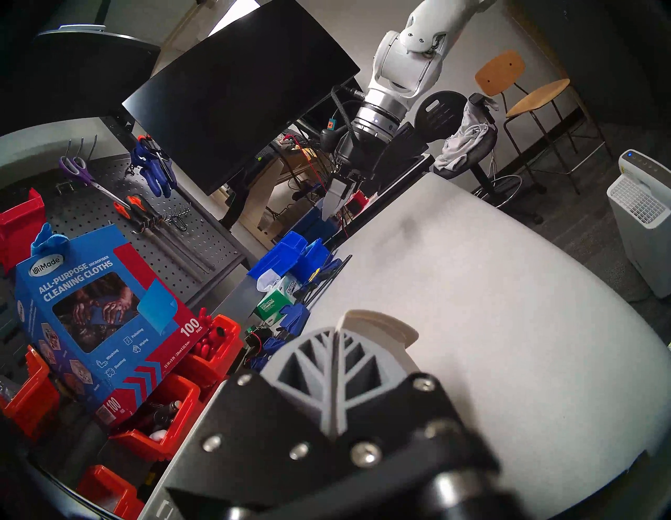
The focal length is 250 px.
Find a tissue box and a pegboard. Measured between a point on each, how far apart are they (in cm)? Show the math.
Tissue box: at (280, 297), depth ≈ 72.1 cm
Pegboard: at (85, 215), depth ≈ 50.4 cm
Gap across the image ≈ 49.1 cm
Depth gap = 72.1 − 50.4 = 21.7 cm
Total distance = √(gap across the image² + depth gap²) = √(49.1² + 21.7²) = 53.7 cm
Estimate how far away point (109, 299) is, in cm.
30.1
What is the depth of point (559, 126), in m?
2.016
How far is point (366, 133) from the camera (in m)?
0.408
